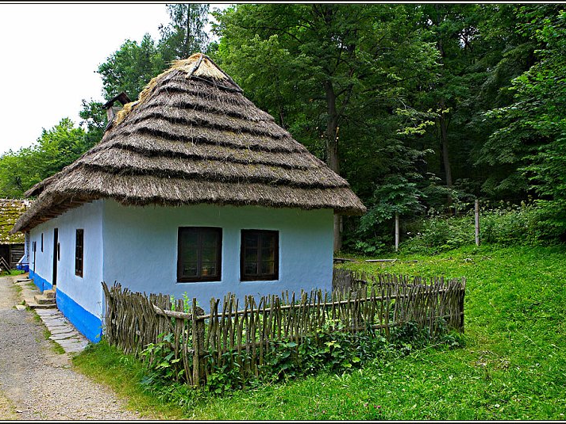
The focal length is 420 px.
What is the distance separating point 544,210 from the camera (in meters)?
10.9

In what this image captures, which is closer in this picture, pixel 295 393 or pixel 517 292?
pixel 295 393

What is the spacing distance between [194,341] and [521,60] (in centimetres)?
1863

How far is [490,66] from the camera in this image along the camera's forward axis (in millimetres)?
22462

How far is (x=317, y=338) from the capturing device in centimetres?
583

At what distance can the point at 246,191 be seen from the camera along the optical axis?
26.9 feet

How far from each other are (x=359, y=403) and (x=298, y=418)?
2.42ft

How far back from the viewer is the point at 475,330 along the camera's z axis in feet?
25.6

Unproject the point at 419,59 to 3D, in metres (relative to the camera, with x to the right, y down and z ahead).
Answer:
(5.53, -6.18, 17.08)

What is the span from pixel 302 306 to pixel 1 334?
20.7ft

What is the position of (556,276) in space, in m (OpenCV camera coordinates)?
(6.26, 1.49, 9.73)

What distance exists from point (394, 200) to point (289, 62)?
24.2 ft

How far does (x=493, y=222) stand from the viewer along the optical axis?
1463cm

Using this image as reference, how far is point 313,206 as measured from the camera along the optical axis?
29.3 ft

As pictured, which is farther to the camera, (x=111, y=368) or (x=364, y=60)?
(x=364, y=60)

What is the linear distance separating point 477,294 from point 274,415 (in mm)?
7205

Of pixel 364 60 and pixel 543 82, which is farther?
pixel 364 60

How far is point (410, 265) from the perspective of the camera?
13.9 metres

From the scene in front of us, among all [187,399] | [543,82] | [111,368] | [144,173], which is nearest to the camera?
[187,399]

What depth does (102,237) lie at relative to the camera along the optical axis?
7.26 metres

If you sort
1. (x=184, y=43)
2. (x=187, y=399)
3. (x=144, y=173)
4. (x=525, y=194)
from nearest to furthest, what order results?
(x=187, y=399) < (x=144, y=173) < (x=525, y=194) < (x=184, y=43)

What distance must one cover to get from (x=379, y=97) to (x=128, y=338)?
15260mm

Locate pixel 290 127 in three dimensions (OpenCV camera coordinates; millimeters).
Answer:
(356, -4276, 21208)
